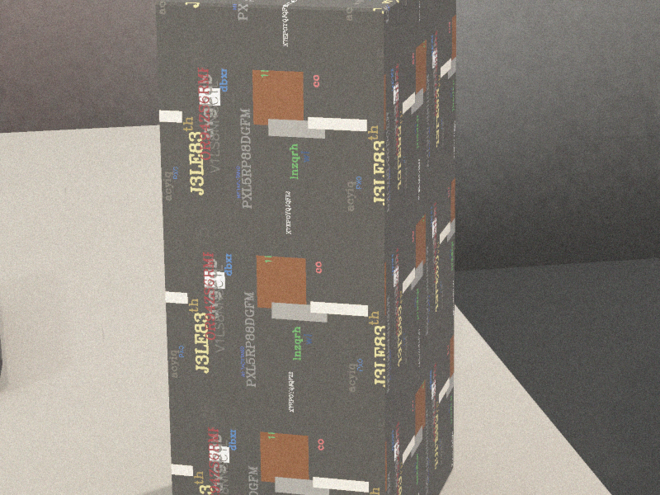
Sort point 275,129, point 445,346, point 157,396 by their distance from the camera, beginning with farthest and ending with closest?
point 157,396 → point 445,346 → point 275,129

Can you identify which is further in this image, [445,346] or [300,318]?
[445,346]

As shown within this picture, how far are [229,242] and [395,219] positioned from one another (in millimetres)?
47

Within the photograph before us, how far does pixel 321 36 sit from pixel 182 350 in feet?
0.33

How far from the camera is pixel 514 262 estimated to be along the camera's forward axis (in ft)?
12.13

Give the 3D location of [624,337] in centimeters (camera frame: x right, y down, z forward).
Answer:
(47.6, 14.6, 331.1)

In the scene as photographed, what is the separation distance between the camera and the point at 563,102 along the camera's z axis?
3632 mm

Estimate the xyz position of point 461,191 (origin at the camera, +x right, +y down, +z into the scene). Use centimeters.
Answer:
(23.4, -9.9, 364.1)

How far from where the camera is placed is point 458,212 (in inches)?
143.72

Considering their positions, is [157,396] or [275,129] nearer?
[275,129]

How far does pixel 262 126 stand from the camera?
22.21 inches

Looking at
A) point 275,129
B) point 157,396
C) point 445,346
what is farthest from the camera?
point 157,396

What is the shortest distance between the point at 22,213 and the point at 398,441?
17.94 inches

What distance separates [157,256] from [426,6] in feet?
1.18

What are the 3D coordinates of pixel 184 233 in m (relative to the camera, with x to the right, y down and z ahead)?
(-0.041, -0.004, 0.579)

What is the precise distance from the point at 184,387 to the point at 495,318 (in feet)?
9.33

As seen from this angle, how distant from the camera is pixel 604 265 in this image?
3707 mm

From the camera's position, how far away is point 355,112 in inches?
21.90

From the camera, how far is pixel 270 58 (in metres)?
0.56

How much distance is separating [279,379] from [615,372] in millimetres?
2612

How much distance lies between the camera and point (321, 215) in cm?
56.7

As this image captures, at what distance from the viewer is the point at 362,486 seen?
0.59 m
